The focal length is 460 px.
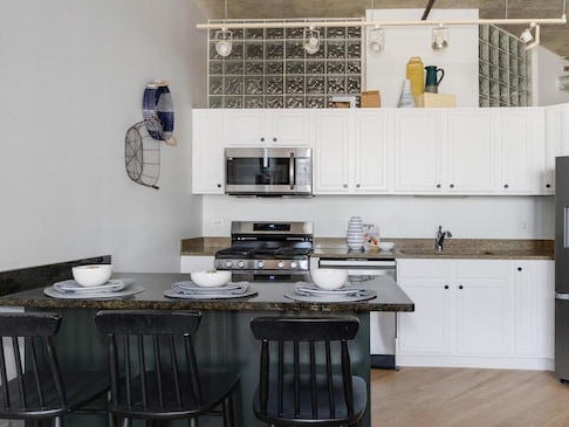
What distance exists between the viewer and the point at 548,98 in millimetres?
4765

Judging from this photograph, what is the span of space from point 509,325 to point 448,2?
2.81 metres

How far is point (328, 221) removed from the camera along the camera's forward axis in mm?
4349

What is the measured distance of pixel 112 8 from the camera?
280cm

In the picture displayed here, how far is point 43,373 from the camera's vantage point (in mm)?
1938

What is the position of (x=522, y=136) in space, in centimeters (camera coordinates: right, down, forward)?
(203, -66, 378)

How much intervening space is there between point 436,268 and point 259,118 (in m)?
2.00

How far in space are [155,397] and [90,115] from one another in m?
1.61

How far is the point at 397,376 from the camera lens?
3420 mm

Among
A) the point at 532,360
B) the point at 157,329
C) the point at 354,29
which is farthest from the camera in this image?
the point at 354,29

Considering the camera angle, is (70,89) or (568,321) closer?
(70,89)

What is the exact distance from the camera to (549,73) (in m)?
4.90

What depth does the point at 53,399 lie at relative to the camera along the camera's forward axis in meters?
1.61

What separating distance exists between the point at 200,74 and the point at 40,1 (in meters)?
2.23

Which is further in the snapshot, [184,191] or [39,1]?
[184,191]

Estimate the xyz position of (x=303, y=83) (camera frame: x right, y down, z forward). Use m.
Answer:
(0.19, -1.23, 4.32)

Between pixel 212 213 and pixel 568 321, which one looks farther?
pixel 212 213

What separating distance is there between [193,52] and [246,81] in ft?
1.77

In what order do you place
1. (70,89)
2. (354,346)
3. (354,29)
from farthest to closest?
(354,29), (70,89), (354,346)

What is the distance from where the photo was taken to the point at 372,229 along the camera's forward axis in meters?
4.21

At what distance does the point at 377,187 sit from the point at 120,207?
216 cm

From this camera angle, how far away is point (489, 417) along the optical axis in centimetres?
270

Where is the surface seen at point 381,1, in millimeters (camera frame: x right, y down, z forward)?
(866, -1890, 4043)
